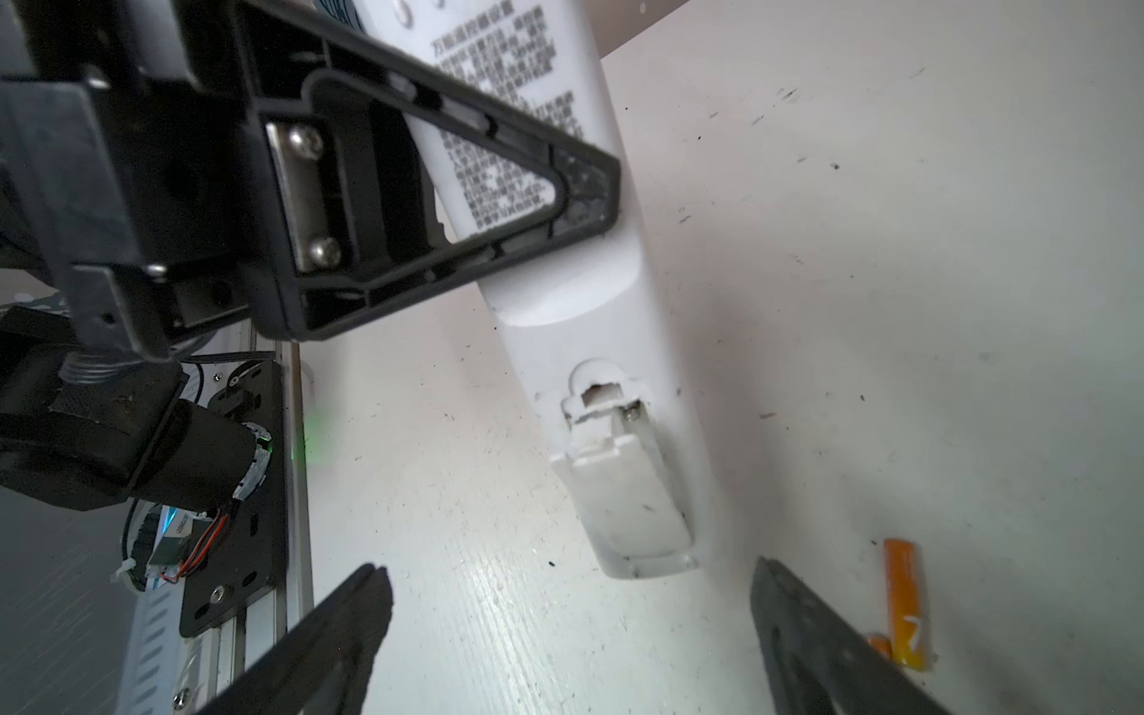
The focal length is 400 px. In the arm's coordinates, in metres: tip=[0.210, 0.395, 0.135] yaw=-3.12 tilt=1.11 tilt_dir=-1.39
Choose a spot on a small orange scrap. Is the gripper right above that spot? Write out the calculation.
Small orange scrap: pixel (903, 569)
Where the gripper would land: (646, 617)
Offset right in the image ≈ 0.107 m
Offset up in the image ≈ 0.012 m
Image right, in the arm's axes = (cos(yaw), sin(yaw)) = (cos(-3.12), sin(-3.12)) = (-1.000, -0.022)
Image up, in the arm's axes = (-sin(yaw), cos(yaw)) = (0.022, -1.000)
Move = offset right * image right + offset up * image up = 0.107 * (-1.000, -0.022) + 0.012 * (0.022, -1.000) = (-0.107, -0.014) m
New position = tip + move = (0.210, 0.395) + (-0.107, -0.014) = (0.103, 0.381) m
Distance to move = sqrt((-0.107)^2 + (-0.014)^2) = 0.108 m
Lined up (within 0.02 m)? 0.108 >= 0.02, so no
